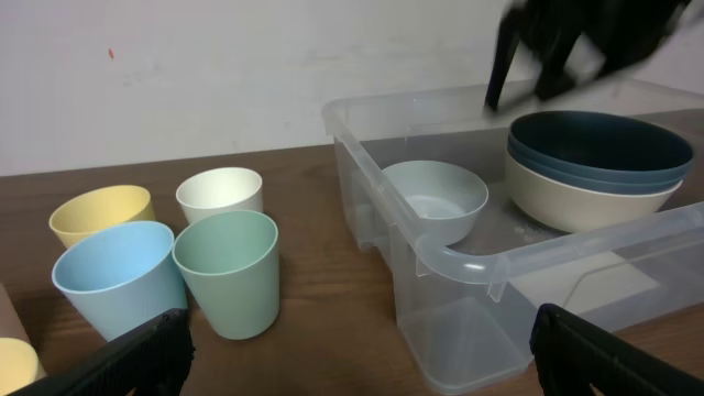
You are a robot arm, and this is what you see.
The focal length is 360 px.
If each object's y is its pixel distance from the top edge of the image, which is farther from zero, the white cup located at 223,190 or the light blue cup located at 108,273? The light blue cup.
In a left-right mirrored copy of this photo, which side shows the white cup located at 223,190, right or left? Right.
If this photo were rotated 360 degrees, which side would the pale green cup located at 226,252 be on, right or left? Left.
If the photo is flipped horizontally, on which side of the yellow cup located at 113,205 would the white cup located at 223,190 appear: right or left? Left.
